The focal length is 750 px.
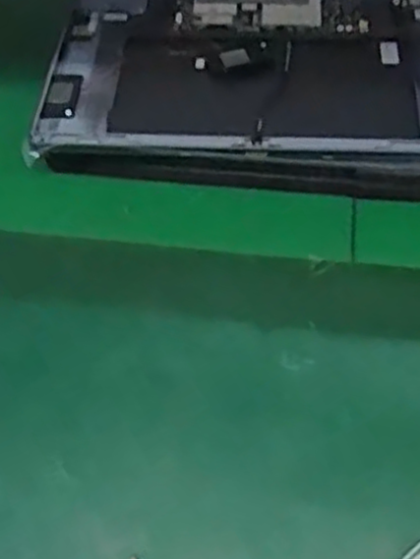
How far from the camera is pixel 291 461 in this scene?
0.332 m

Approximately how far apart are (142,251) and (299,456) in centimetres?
13.1

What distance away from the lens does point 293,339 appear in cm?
35.6

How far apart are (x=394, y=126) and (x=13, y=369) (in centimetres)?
23.9

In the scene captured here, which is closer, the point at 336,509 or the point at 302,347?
the point at 336,509

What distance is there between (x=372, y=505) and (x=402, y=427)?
1.43 inches

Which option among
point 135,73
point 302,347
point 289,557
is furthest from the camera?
point 135,73

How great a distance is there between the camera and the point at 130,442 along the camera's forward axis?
0.339 meters

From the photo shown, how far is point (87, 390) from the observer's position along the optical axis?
0.352 meters

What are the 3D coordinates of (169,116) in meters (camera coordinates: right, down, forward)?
(-0.023, -0.093, 0.425)

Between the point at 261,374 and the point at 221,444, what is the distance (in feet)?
0.120

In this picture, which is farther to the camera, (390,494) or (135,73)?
(135,73)

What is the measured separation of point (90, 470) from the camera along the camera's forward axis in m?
0.333

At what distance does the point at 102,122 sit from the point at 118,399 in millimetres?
169

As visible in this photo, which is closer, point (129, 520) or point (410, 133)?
point (129, 520)

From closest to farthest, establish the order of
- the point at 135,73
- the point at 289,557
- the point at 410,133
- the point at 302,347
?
the point at 289,557 → the point at 302,347 → the point at 410,133 → the point at 135,73

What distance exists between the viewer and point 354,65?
0.451m

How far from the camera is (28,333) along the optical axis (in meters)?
0.369

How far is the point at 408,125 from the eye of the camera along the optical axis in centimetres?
41.3

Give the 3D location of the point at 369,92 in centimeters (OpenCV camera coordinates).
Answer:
(9.3, -10.9, 43.2)

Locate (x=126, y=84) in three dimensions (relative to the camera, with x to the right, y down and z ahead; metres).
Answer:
(-0.050, -0.117, 0.447)

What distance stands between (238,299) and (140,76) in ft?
0.535

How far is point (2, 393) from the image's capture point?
1.166ft
